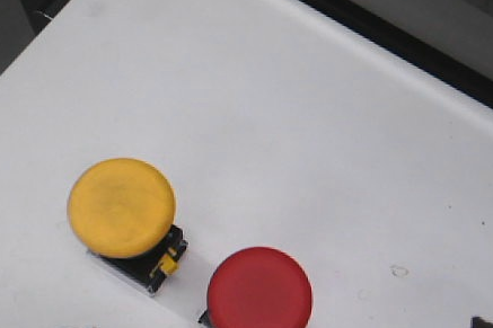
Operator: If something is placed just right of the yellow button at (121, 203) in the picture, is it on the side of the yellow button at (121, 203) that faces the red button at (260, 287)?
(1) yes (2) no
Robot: (1)
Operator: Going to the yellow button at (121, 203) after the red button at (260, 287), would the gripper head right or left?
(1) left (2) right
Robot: (1)
